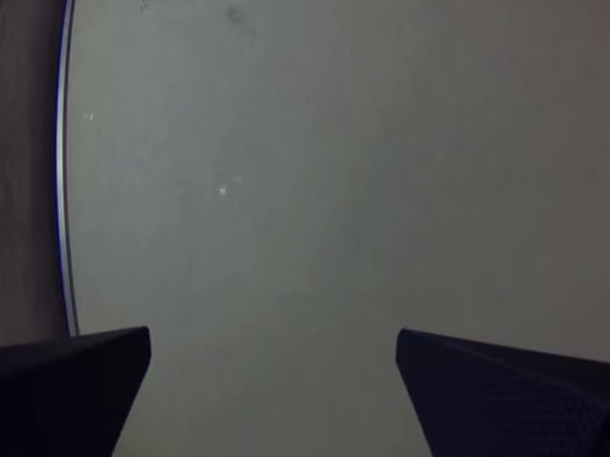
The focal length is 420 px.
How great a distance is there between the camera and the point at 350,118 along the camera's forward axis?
59.7cm

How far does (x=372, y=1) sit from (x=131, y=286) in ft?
1.950

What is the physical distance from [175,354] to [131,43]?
0.523m

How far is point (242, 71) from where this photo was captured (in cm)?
61.5

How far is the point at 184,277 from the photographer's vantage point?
0.594m

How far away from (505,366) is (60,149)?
2.409ft

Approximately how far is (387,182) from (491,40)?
307 millimetres

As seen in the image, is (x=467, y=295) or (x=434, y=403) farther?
(x=467, y=295)

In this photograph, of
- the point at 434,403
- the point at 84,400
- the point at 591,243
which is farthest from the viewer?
the point at 591,243

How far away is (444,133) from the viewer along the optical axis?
58.6 centimetres

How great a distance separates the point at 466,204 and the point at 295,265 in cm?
25.9

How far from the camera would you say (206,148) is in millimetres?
608

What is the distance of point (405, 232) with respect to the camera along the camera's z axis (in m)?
0.579

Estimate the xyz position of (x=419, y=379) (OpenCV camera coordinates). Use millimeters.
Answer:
(29, 37, 97)

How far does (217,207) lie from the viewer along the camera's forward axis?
1.966 feet

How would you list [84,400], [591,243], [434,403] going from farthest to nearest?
[591,243] > [434,403] > [84,400]

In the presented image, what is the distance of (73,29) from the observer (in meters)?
0.649

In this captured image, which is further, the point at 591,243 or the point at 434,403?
the point at 591,243

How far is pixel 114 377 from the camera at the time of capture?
0.259ft

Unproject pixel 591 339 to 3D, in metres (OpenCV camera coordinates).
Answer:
(0.455, 0.173, 0.538)

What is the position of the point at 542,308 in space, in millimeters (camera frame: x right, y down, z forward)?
(356, 119, 552)

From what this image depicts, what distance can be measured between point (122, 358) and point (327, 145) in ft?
1.767
